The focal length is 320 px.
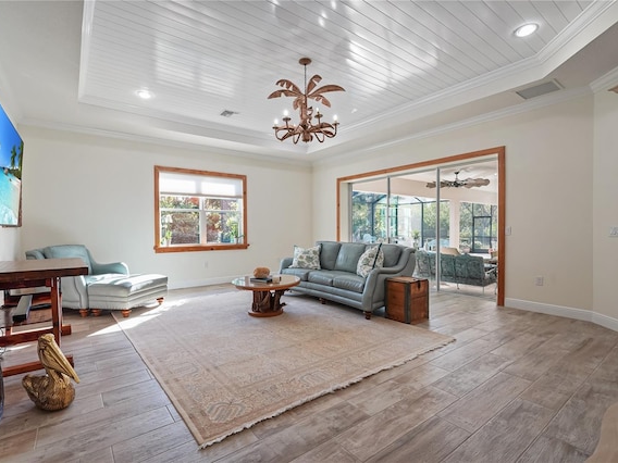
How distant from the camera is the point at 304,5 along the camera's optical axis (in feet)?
9.10

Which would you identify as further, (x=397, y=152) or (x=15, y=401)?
(x=397, y=152)

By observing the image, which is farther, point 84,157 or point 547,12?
point 84,157

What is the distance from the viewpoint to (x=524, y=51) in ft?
11.7

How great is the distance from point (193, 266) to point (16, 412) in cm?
435

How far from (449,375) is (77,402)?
2693mm

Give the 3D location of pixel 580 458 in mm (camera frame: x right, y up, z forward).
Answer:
(1362, -1140, 1644)

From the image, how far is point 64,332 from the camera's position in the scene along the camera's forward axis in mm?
3527

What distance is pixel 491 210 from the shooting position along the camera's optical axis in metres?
5.33

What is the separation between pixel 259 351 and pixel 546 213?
4.11 m

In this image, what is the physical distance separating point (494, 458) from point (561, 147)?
13.5 feet

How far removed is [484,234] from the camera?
18.3ft

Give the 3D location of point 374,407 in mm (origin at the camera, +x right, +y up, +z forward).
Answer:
(428, -1145, 2119)

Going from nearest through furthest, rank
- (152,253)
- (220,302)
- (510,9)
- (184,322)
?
(510,9)
(184,322)
(220,302)
(152,253)

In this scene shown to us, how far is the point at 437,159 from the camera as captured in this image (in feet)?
18.3

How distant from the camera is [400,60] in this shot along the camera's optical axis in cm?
370

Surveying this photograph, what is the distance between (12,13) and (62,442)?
311cm

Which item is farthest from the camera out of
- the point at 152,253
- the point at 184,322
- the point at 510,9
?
the point at 152,253

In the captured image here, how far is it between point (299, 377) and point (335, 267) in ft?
9.54

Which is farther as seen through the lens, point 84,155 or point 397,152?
point 397,152

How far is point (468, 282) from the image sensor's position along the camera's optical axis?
5.57 meters

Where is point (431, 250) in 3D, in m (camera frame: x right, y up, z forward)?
(2.28, -0.36, 6.09)

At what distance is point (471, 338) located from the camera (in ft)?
11.2
